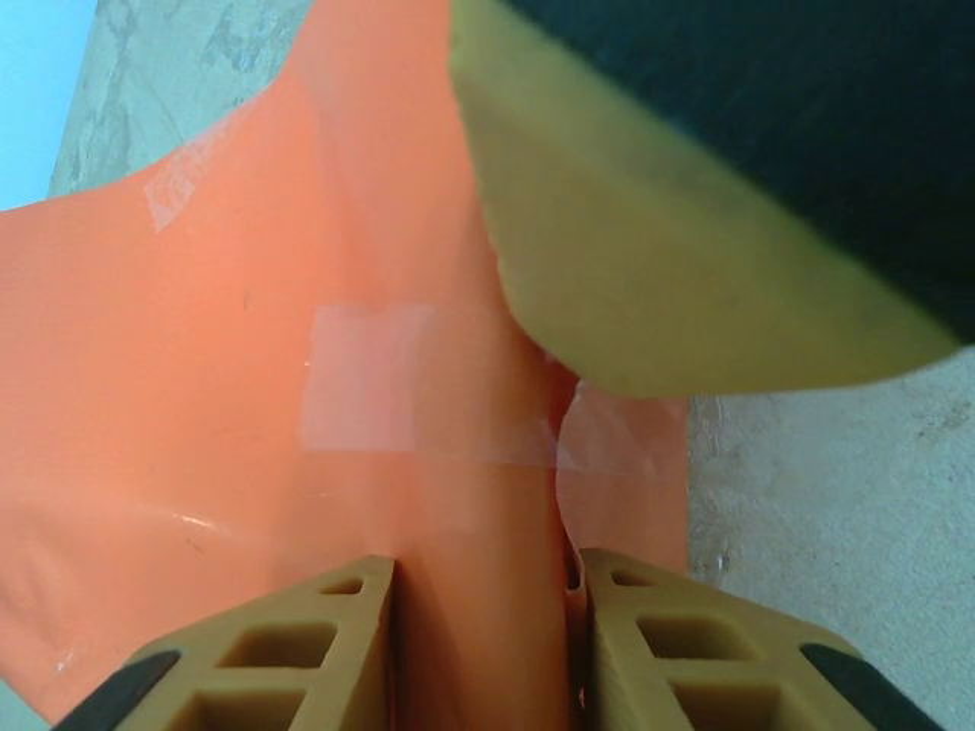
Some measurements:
**In the camera's view, which way, right or left, should the smaller strip near <180, 189> be pushed to move it toward the gripper?**
right

**Poking the smaller strip near <180, 189> so it moves toward the image's vertical centre line: left or right side?**
left

**Suppose the paper near <169, 413> gets bumped rightward in the photo. Does that move it toward the centre?**
yes

